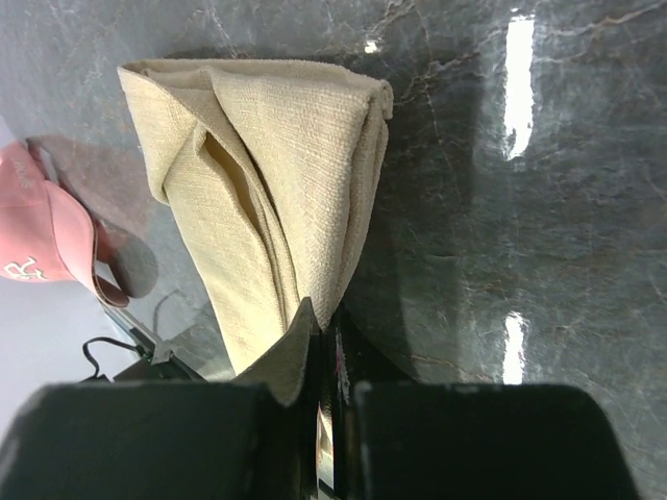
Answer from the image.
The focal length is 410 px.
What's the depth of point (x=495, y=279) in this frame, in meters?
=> About 0.122m.
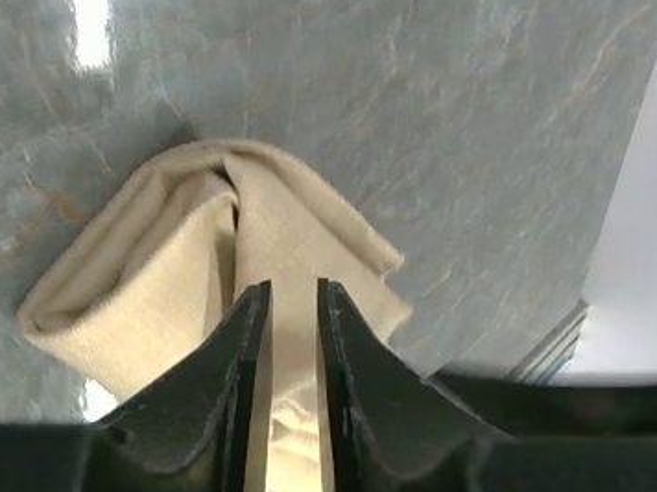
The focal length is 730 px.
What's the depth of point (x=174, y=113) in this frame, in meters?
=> About 0.227m.
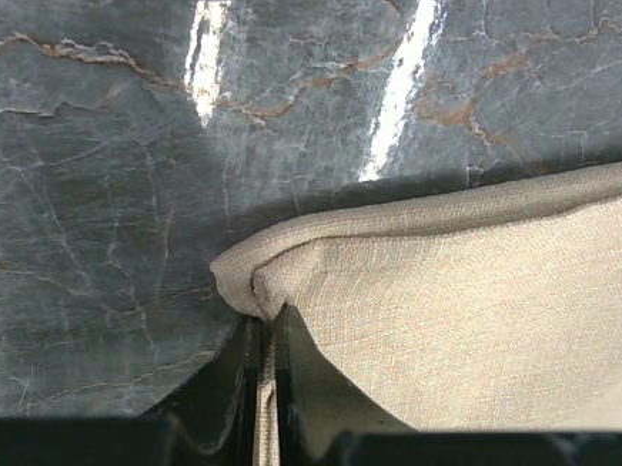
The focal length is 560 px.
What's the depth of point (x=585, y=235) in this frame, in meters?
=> About 0.167m.
